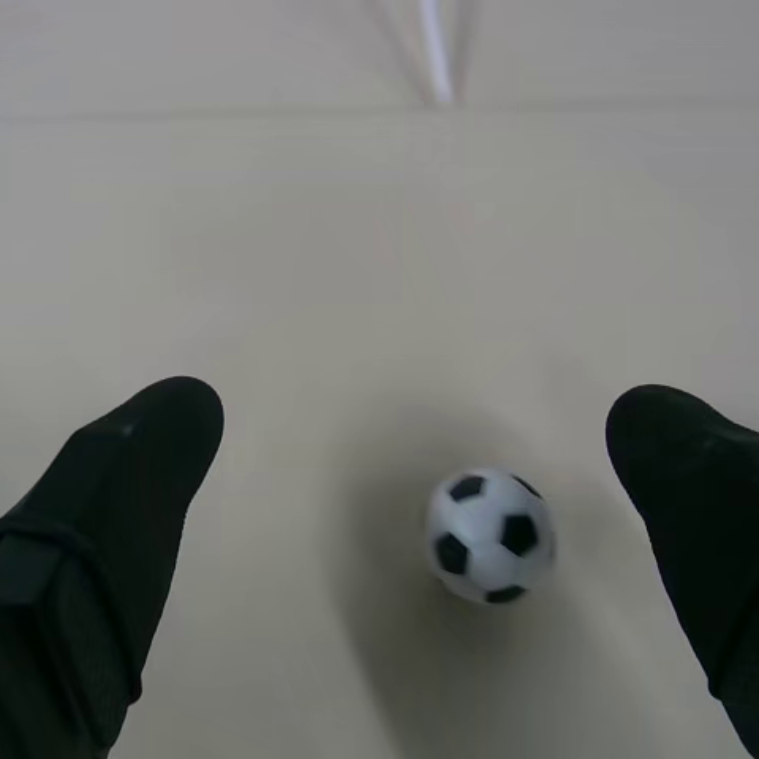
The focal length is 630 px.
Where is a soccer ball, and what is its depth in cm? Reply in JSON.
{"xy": [489, 535], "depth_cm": 11.3}
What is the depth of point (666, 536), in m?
0.087
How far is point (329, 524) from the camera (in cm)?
13.8
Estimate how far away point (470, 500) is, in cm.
12.0
